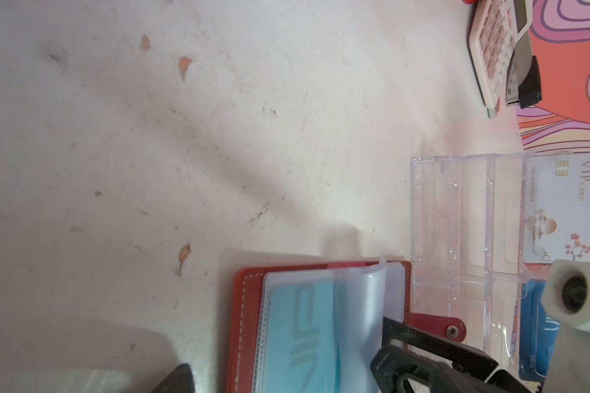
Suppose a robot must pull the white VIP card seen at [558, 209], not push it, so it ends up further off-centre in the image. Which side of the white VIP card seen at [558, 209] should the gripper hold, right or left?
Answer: right
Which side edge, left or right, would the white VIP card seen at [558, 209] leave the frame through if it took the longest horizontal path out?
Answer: left
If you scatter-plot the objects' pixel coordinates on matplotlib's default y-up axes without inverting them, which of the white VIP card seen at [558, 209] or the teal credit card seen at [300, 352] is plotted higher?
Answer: the teal credit card
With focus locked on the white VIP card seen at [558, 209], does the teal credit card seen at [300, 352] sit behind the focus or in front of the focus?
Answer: in front of the focus
